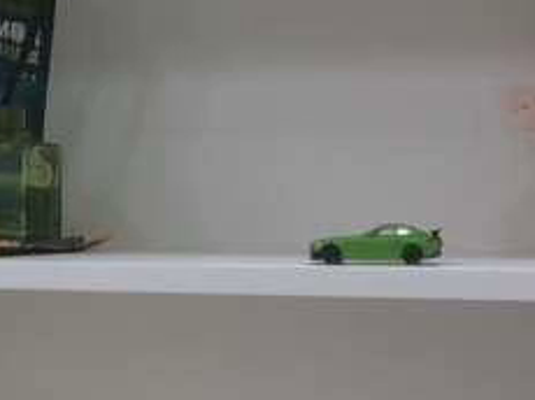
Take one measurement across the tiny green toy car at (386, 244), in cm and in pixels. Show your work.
Actual size ≈ 7.8 cm
Edge pixels: (312, 244), (440, 244)
Apparent size = 440 − 312 = 128 px
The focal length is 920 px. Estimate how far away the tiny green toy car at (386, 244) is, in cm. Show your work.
Depth = focal length × actual size ÷ apparent size = 920 × 7.8 ÷ 128 = 56.1 cm
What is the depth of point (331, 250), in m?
0.557
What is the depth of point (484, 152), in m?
0.758
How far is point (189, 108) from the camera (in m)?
0.818
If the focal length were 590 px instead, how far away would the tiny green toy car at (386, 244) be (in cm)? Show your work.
Depth = focal length × actual size ÷ apparent size = 590 × 7.8 ÷ 128 = 36.0 cm
